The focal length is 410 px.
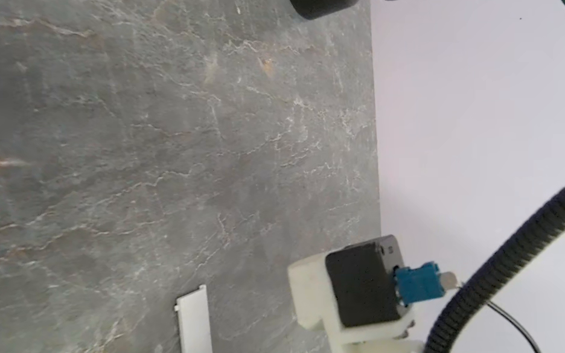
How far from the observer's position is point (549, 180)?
0.564 metres

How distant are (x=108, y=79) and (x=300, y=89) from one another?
221 mm

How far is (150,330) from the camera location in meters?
0.204

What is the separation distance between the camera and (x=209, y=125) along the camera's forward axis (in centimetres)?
26.6

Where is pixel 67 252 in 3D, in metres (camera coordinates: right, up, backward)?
(-0.094, -0.031, -0.169)

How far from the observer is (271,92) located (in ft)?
1.122

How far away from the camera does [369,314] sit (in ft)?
0.512

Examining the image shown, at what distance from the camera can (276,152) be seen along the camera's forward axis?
1.115ft

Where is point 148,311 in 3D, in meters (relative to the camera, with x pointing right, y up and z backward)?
(-0.070, -0.066, -0.204)

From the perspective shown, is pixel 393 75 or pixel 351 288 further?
pixel 393 75

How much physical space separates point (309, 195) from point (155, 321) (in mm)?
213

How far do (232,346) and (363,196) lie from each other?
317 mm

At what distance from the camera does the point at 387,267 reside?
15.6 cm

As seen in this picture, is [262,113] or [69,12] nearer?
[69,12]

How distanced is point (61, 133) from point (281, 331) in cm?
22.1

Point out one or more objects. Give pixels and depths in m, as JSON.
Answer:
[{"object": "thin white cover strip", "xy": [194, 339], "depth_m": 0.229}]

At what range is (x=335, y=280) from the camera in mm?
158

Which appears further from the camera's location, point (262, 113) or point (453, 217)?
point (453, 217)
